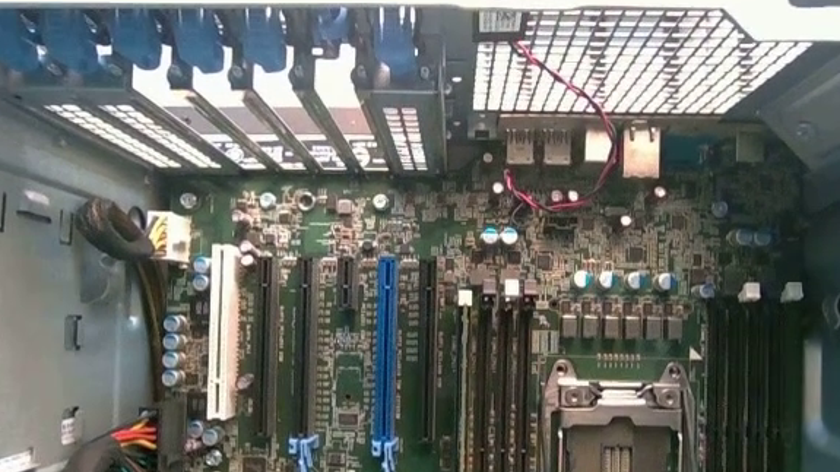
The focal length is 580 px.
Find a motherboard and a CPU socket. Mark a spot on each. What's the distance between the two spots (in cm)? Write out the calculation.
Motherboard: pixel (399, 355), depth ≈ 29.4 cm
CPU socket: pixel (614, 452), depth ≈ 28.7 cm
Difference across the image ≈ 11.8 cm
Depth difference = 29.4 - 28.7 = 0.7 cm
Total distance = √(difference across the image² + depth difference²) = √(11.8² + 0.7²) = 11.8 cm
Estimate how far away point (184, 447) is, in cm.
28.8
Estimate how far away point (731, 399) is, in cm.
28.6
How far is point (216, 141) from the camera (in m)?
0.247
